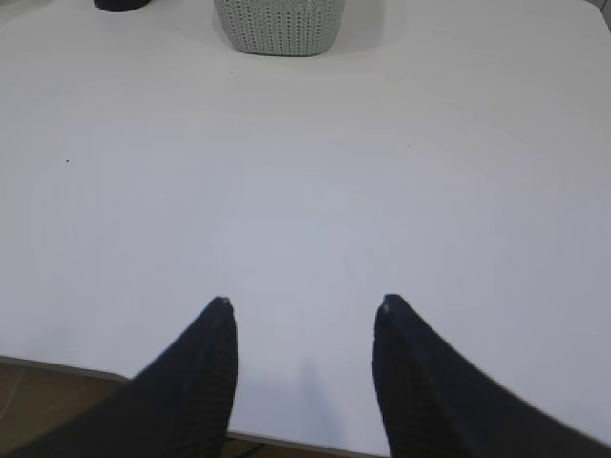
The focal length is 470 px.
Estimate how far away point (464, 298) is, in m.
0.36
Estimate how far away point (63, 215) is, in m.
0.41
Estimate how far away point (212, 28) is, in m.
0.58
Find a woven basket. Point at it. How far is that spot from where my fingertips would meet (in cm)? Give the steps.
Where the fingertips would meet: at (302, 308), depth ≈ 12.1 cm
Woven basket: at (272, 28), depth ≈ 51.2 cm
Forward = object depth - fingertip depth = 51.2 - 12.1 = 39.1 cm
Right of the fingertips ≈ -3.6 cm
Down from the fingertips ≈ -22.4 cm
Distance = √(forward² + right² + down²) = √(39.1² + (-3.6)² + (-22.4)²) = 45.2 cm
